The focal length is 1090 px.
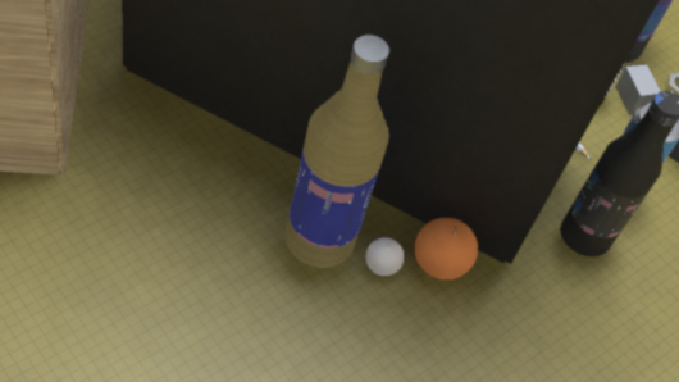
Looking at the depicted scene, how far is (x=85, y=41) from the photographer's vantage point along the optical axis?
4.195ft

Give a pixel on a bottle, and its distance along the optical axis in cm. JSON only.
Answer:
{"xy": [340, 163], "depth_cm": 100.3}

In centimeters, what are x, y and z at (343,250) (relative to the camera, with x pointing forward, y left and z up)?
(113.7, -0.4, -6.2)

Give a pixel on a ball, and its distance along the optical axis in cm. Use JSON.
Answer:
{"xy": [384, 257], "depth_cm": 112.9}

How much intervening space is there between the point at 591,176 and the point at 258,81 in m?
0.365

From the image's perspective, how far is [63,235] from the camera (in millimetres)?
1123

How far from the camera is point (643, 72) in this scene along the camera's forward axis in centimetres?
134.0

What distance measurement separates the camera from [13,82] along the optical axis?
1039mm

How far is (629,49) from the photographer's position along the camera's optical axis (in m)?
0.916

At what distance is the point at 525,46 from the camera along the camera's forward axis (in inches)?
37.82

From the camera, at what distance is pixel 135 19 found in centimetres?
118.9

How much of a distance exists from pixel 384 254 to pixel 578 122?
25.0 cm

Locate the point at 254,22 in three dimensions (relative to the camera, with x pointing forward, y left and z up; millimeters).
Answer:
(1101, 86, 171)

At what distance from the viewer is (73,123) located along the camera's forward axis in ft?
3.962
